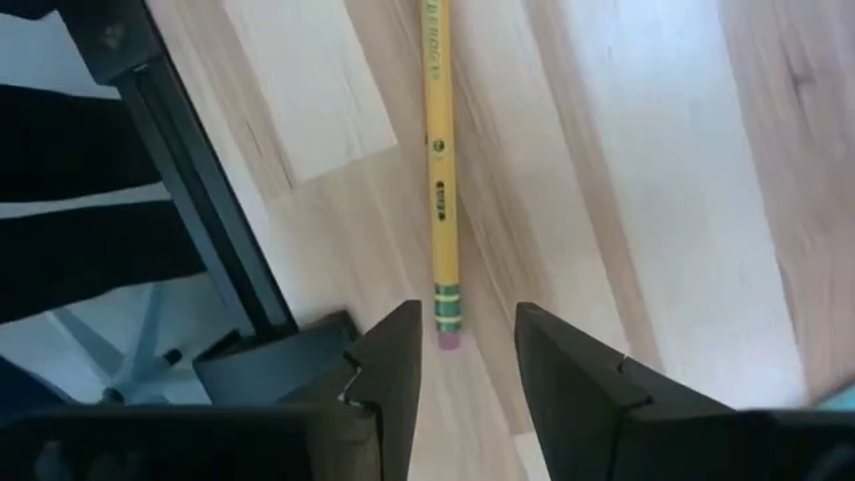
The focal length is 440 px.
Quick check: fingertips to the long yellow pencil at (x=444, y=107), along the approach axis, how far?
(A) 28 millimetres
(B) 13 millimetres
A
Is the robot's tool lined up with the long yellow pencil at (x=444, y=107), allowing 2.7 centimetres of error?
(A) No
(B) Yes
A
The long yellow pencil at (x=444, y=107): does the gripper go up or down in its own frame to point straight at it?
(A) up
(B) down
A
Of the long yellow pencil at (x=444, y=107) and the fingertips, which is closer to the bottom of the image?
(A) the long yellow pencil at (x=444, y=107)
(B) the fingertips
B
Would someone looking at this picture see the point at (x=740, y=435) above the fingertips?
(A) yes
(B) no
B
